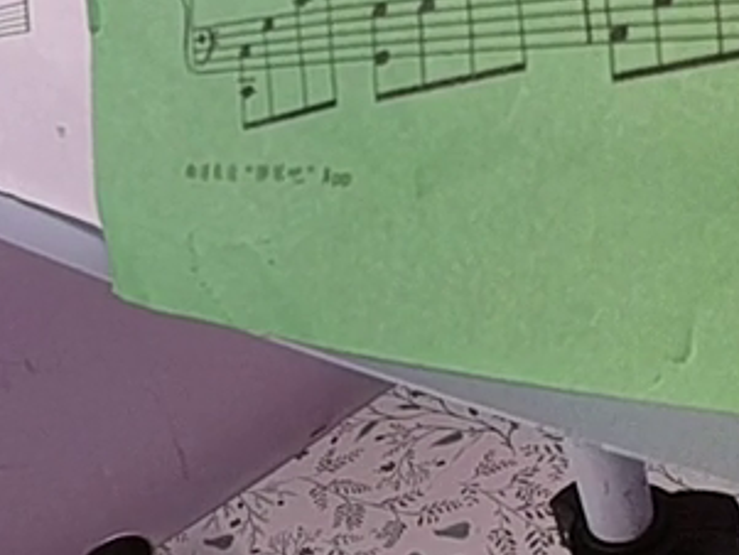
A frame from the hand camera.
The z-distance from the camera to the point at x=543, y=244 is 0.086 metres.
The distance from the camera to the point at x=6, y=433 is 0.745 metres.
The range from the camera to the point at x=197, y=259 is 0.116 metres.
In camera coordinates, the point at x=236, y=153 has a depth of 0.108 metres.
